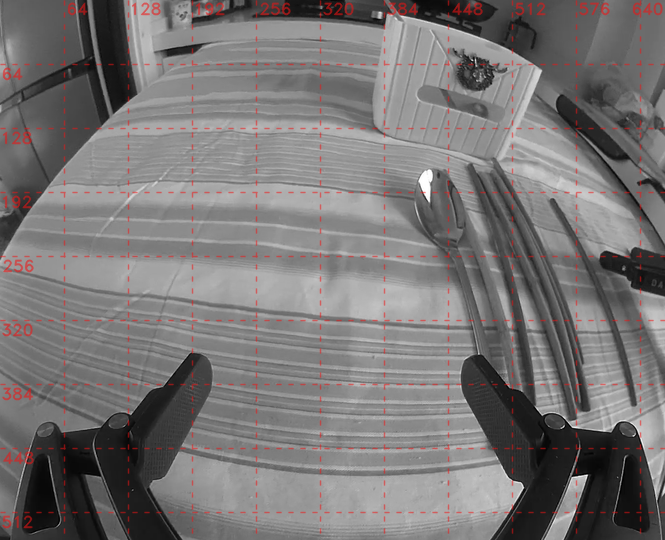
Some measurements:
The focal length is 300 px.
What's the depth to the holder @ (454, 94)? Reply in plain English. From the viewpoint of this photo, the holder @ (454, 94) is 23.8 centimetres away.
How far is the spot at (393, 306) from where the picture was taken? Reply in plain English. The estimated depth of the spot at (393, 306) from the camera is 17.1 centimetres.
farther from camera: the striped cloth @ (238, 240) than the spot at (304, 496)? Yes
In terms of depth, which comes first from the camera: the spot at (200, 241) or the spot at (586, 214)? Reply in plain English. Of the spot at (200, 241) and the spot at (586, 214), the camera is closer to the spot at (200, 241).
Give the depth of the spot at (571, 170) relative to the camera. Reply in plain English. From the viewpoint of this photo, the spot at (571, 170) is 32.5 centimetres away.
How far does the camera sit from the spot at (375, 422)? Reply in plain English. Measured from the camera, the spot at (375, 422) is 13.1 centimetres away.
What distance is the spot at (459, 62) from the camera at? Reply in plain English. Relative to the camera, the spot at (459, 62) sits at a depth of 21.0 centimetres.
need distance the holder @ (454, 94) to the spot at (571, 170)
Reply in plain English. From the holder @ (454, 94) to the spot at (571, 170) it is 25.3 centimetres.
